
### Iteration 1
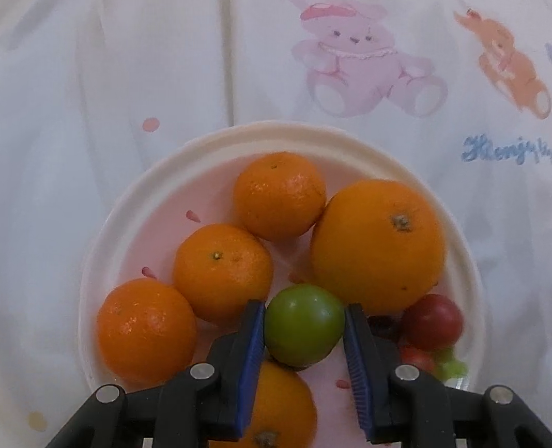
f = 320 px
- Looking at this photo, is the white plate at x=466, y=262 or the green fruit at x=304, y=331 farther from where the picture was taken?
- Comparing the green fruit at x=304, y=331 and the white plate at x=466, y=262, the more distant object is the white plate.
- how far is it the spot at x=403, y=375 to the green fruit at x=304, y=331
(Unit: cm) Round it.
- The 3D distance between the spot at x=403, y=375 and the green fruit at x=304, y=331 comes to 4 cm.
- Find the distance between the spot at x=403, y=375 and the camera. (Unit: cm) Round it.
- The camera sees the spot at x=403, y=375 at a depth of 7 cm.

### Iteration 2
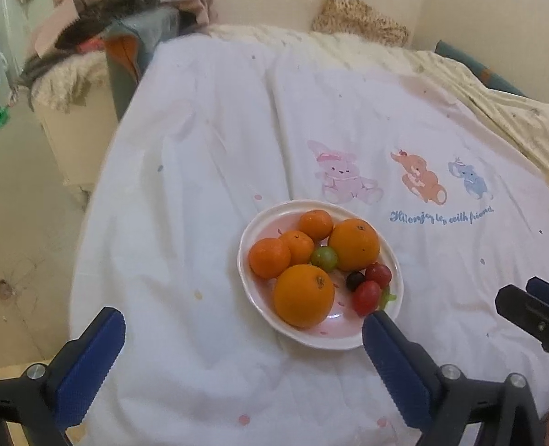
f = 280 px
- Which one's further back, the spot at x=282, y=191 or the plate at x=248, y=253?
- Checking the spot at x=282, y=191 against the plate at x=248, y=253, the farther from the camera turns out to be the spot at x=282, y=191.
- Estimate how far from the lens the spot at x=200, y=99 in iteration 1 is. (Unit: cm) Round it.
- Along the camera's viewing axis, the spot at x=200, y=99 in iteration 1 is 18 cm out.
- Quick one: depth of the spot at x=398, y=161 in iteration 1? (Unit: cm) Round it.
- The depth of the spot at x=398, y=161 in iteration 1 is 16 cm.
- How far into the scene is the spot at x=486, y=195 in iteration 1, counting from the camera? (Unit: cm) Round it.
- The spot at x=486, y=195 in iteration 1 lies at roughly 17 cm from the camera.
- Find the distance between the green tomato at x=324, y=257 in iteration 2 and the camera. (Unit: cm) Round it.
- The camera is separated from the green tomato at x=324, y=257 in iteration 2 by 31 cm.
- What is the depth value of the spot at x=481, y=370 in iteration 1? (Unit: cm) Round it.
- Measured from the camera, the spot at x=481, y=370 in iteration 1 is 14 cm away.
